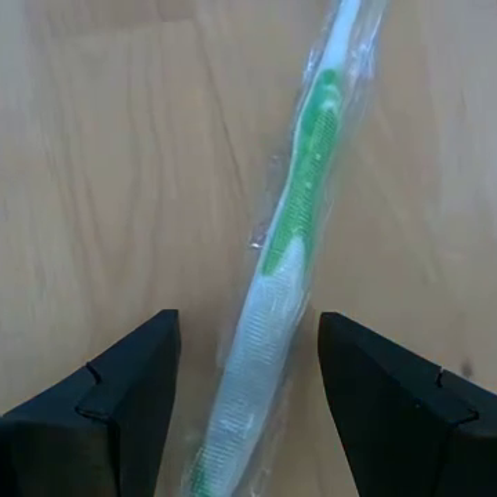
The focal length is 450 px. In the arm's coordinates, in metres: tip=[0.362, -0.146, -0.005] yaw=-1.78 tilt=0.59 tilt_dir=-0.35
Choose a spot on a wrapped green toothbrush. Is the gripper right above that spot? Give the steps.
Wrapped green toothbrush: pixel (282, 262)
Where the gripper would land: (246, 331)
Offset right in the image: about 0.009 m
Offset up in the image: about 0.017 m
Image right, in the arm's axes = (cos(yaw), sin(yaw)) = (cos(-1.78), sin(-1.78)) = (-0.208, -0.978)
Image up, in the arm's axes = (-sin(yaw), cos(yaw)) = (0.978, -0.208)
Move = offset right * image right + offset up * image up = 0.009 * (-0.208, -0.978) + 0.017 * (0.978, -0.208) = (0.015, -0.012) m
Target = tip + move = (0.362, -0.146) + (0.015, -0.012) = (0.377, -0.158) m
Length of the move = sqrt(0.015^2 + (-0.012)^2) = 0.019 m
Lined up (within 0.02 m)? 0.019 < 0.02, so yes
